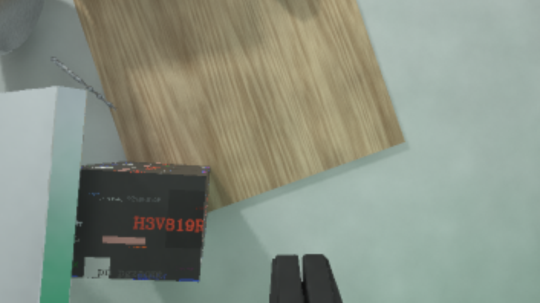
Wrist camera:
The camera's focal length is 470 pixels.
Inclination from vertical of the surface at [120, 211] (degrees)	90 degrees
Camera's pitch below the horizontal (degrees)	83 degrees
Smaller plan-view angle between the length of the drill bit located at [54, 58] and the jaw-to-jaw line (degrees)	39 degrees
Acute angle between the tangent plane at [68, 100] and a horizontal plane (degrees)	42 degrees
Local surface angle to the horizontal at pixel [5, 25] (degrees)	90 degrees
